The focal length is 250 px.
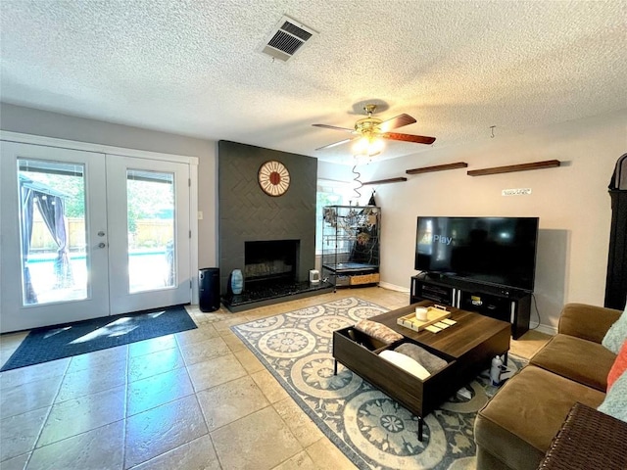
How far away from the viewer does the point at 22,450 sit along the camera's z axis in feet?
4.63

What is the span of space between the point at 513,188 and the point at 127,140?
4.96 metres

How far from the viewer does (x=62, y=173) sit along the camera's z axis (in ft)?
9.47

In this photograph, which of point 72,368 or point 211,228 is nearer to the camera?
point 72,368

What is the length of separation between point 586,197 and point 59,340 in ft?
18.9

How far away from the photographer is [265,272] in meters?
4.55

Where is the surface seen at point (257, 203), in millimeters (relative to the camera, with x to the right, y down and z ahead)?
(-910, -514, 4109)

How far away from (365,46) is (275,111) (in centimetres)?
127

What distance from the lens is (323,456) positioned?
4.61 ft

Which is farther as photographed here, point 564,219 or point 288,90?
point 564,219

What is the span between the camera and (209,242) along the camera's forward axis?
3854 mm

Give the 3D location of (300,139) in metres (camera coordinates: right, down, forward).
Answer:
(-0.19, -1.37, 3.65)

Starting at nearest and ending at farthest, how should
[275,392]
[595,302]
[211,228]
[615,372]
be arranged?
1. [615,372]
2. [275,392]
3. [595,302]
4. [211,228]

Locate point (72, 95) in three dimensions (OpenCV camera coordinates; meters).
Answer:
(-2.28, -1.32, 2.40)

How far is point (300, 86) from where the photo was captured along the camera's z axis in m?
2.15

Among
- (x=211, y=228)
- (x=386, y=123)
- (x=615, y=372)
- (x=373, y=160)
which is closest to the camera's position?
(x=615, y=372)

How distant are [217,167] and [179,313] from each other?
2128 millimetres

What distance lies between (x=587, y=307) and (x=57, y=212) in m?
5.18

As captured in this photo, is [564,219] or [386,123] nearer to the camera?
[386,123]

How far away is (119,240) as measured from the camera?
126 inches

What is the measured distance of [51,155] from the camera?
2805 millimetres

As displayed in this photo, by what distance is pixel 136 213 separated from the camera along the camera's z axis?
3.32m

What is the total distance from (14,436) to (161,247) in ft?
7.47
